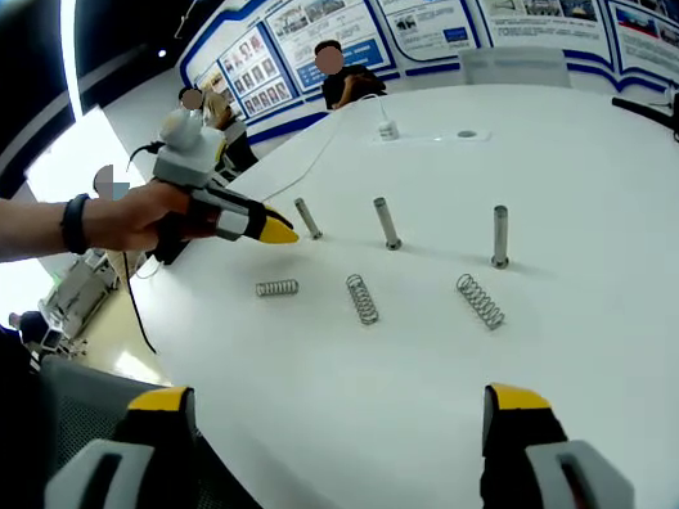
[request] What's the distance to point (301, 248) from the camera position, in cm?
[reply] Its depth is about 35.1 cm.
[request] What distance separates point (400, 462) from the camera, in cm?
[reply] Roughly 13.0 cm.
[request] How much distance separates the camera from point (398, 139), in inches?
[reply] It's about 21.0 in away.
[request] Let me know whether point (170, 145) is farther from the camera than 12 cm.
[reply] yes
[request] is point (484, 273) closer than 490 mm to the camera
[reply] yes
